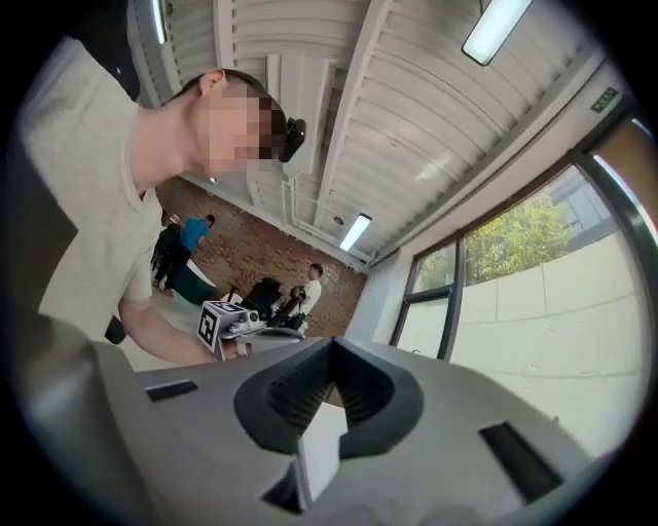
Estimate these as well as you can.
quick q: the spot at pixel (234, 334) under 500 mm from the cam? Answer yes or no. Yes.
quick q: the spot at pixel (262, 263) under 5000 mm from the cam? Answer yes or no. Yes.
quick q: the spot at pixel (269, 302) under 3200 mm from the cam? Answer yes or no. Yes.
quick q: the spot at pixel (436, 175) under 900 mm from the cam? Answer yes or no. No.
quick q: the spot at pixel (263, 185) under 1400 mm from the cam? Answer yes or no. No.
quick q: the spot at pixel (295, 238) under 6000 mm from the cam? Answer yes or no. Yes.
